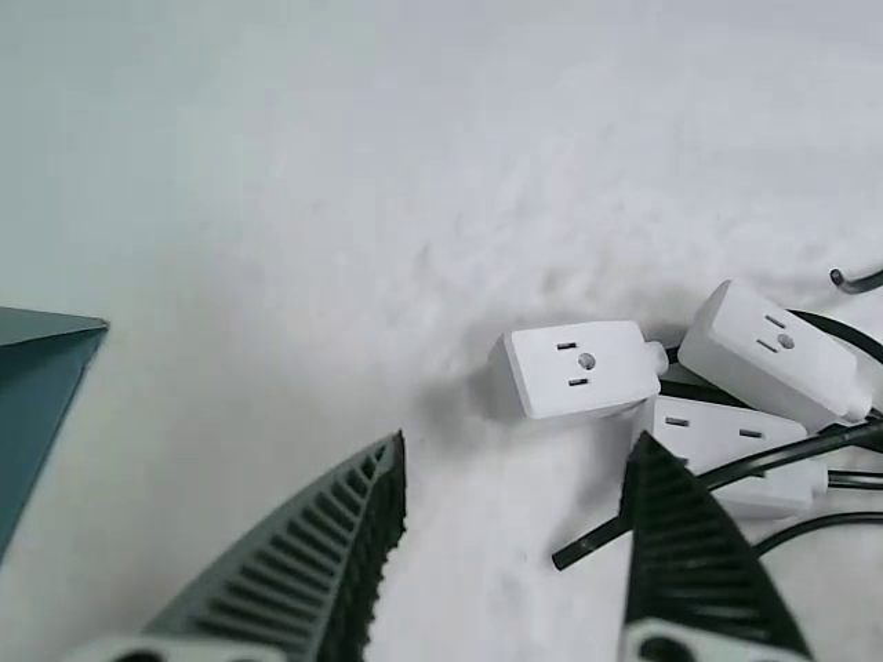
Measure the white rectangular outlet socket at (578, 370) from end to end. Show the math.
Physical span ≈ 4.5 cm
Edges: (494, 380), (653, 362)
Span in the image = √((653 - 494)² + (380 - 362)²) = 160 px
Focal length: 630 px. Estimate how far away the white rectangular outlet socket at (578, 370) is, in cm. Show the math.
Distance from the camera = focal length × physical span / span in the image = 630 × 4.5 / 160 = 17.7 cm
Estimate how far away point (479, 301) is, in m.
0.205
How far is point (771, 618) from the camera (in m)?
0.079
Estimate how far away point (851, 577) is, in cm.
17.2
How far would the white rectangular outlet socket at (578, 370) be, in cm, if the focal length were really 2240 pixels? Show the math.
Distance from the camera = focal length × physical span / span in the image = 2240 × 4.5 / 160 = 63.0 cm
